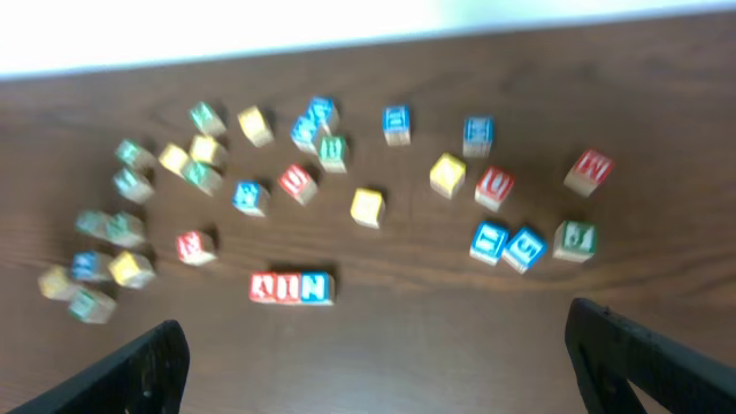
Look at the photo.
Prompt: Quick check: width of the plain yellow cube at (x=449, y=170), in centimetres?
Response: ~3.7 centimetres

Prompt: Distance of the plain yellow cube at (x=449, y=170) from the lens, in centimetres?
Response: ~41.5 centimetres

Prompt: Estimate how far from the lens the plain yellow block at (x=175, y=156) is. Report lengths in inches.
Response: ~19.7 inches

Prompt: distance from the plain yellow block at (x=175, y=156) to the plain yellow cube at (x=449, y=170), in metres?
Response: ~0.360 metres

